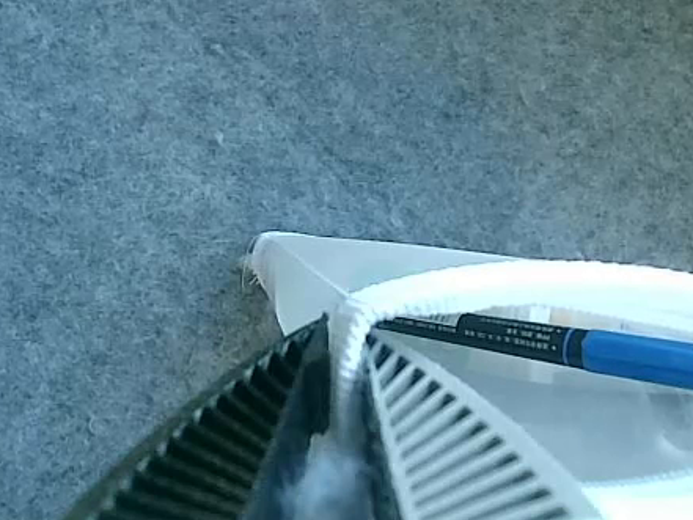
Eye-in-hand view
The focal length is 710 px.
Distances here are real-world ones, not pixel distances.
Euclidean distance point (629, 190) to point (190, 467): 32.0 cm.
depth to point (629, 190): 36.4 cm.
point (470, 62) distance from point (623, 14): 9.6 cm.
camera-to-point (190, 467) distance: 9.7 cm.
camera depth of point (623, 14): 38.6 cm.
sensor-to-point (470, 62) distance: 36.4 cm.
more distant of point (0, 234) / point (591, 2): Point (591, 2).
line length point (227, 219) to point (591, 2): 23.2 cm.
